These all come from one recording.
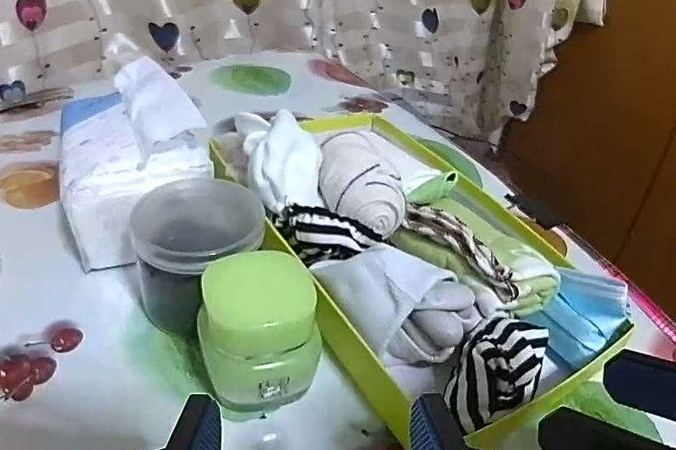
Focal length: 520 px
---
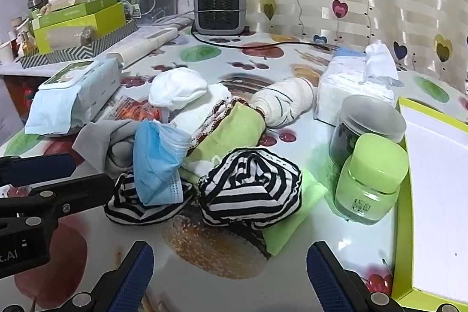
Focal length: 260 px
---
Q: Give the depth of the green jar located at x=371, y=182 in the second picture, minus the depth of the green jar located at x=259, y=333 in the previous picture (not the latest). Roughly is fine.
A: -0.03 m.
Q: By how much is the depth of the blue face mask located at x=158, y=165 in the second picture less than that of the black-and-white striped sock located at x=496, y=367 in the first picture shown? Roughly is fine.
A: 0.05 m.
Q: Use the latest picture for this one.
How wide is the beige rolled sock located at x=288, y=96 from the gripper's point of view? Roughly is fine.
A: 0.05 m.
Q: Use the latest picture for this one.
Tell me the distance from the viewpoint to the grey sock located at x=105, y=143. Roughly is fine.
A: 0.23 m.
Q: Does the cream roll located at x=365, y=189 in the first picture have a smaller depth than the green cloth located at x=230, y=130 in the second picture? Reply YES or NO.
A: NO.
